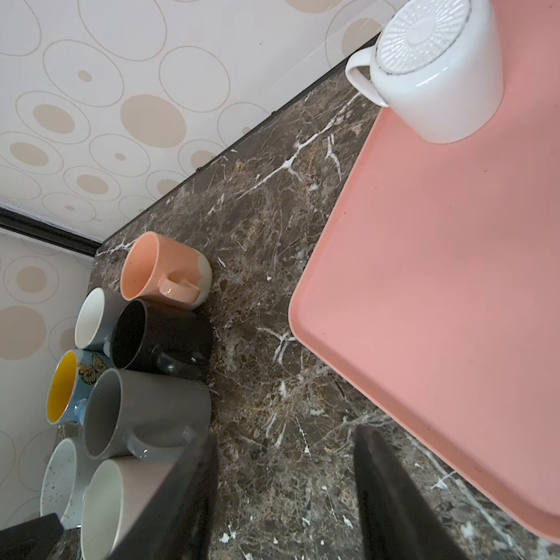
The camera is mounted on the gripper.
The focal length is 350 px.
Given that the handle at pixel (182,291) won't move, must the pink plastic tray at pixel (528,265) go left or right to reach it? Left.
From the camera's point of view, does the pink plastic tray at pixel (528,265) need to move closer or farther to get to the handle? Farther.
